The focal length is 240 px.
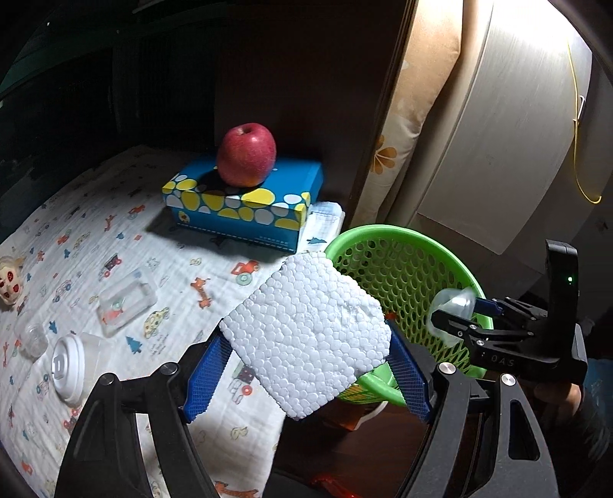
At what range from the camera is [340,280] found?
10.8 centimetres

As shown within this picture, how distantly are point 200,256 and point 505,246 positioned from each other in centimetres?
86.3

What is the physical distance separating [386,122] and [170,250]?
2.052ft

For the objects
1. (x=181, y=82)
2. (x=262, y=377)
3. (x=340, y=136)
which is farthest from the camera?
(x=181, y=82)

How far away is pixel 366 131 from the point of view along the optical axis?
0.334m

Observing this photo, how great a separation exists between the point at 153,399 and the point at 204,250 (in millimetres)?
310

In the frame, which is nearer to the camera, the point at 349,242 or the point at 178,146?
the point at 349,242

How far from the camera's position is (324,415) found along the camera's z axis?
44.2 cm

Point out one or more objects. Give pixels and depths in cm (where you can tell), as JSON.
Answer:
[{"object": "small clear cup", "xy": [33, 335]}, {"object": "red apple", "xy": [247, 153], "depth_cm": 26.4}, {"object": "white foam slab", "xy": [303, 326], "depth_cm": 9.9}, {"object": "white-lidded cup", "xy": [67, 368]}, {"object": "car-print cloth", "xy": [115, 230], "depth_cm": 33.9}, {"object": "skull-like toy", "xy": [10, 280]}]

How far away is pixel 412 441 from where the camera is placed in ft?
2.067

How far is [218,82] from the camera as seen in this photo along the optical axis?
323mm

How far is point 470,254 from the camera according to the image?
67.0 cm

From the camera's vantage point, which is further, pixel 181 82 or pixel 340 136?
pixel 181 82

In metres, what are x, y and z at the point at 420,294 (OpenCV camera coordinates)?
(0.212, 0.062, 0.396)

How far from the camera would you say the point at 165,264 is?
312 millimetres

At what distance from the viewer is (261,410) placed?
20.4 cm

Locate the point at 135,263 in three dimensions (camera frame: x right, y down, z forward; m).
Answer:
(-0.270, 0.005, 0.303)

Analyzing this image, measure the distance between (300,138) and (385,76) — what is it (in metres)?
0.184
